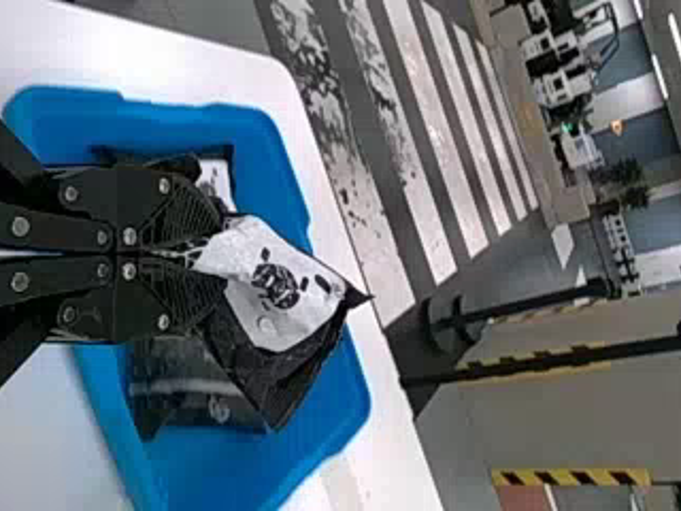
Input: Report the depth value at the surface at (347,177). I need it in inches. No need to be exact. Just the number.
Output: 87
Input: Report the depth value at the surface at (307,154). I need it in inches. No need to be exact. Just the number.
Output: 24
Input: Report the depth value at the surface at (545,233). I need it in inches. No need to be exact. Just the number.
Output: 235
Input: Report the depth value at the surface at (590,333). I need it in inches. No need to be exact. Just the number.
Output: 93
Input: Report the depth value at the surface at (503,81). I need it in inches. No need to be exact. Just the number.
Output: 249
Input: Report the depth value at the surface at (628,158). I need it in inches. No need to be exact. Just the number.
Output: 442
